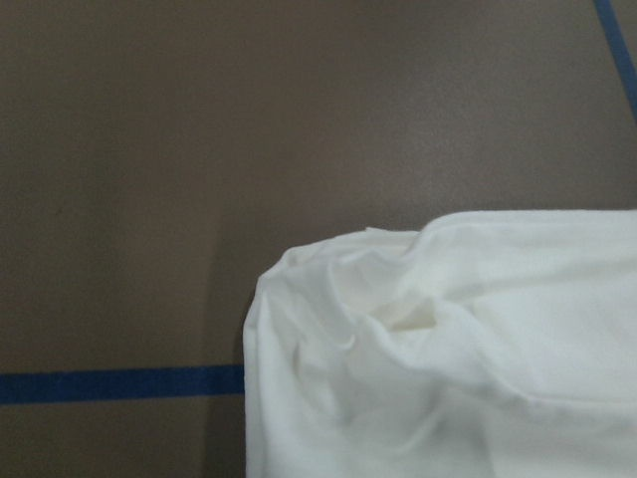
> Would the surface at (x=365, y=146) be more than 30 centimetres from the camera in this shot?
No
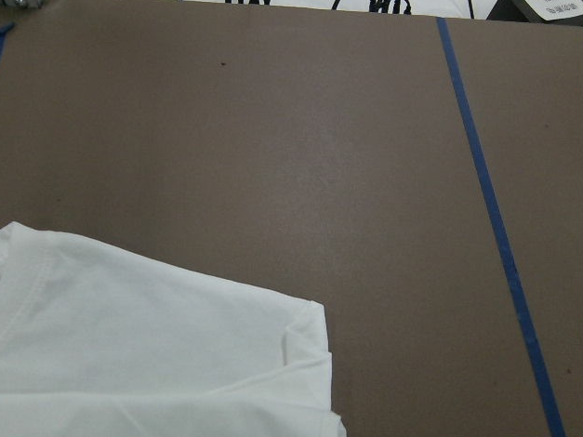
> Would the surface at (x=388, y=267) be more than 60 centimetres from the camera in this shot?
No
